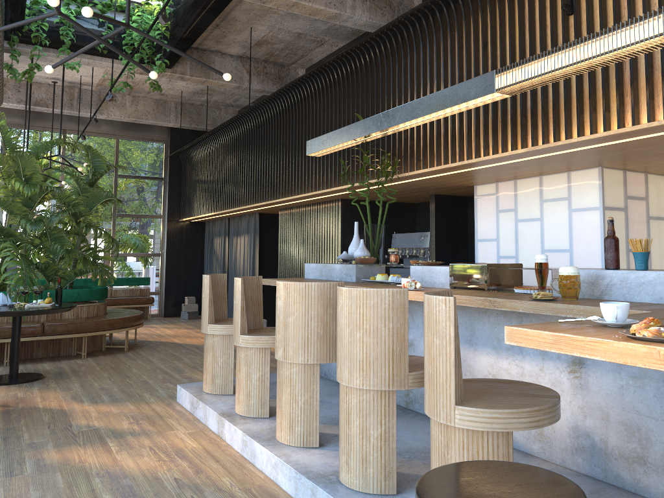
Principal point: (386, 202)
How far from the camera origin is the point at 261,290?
4542mm

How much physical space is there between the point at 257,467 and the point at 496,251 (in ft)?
10.7

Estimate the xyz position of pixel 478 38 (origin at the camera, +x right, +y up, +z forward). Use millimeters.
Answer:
(763, 1367, 4790)

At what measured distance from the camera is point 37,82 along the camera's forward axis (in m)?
10.5

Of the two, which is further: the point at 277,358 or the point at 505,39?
the point at 505,39

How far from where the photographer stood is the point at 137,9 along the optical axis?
24.5ft

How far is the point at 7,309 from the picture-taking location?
5699mm

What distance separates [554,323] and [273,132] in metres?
6.90

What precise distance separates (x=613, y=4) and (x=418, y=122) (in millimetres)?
1594

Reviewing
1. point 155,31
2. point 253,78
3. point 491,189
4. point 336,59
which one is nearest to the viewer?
point 491,189

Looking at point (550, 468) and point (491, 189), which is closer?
point (550, 468)

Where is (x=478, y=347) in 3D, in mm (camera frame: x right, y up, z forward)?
(589, -927, 3682)

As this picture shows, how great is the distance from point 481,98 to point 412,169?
5.57ft

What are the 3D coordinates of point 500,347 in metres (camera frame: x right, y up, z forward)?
(0.70, -0.88, 3.52)

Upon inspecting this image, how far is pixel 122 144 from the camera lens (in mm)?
12048

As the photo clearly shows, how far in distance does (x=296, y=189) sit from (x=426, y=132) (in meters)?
2.83

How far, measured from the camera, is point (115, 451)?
148 inches

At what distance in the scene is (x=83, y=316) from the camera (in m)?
7.64

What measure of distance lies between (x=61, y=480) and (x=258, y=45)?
6720mm

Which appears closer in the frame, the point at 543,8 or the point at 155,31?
the point at 543,8

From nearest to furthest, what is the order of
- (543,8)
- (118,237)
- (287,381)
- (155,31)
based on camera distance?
(287,381)
(543,8)
(155,31)
(118,237)

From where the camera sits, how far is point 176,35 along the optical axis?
23.8ft

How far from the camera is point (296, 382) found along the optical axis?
3445 mm
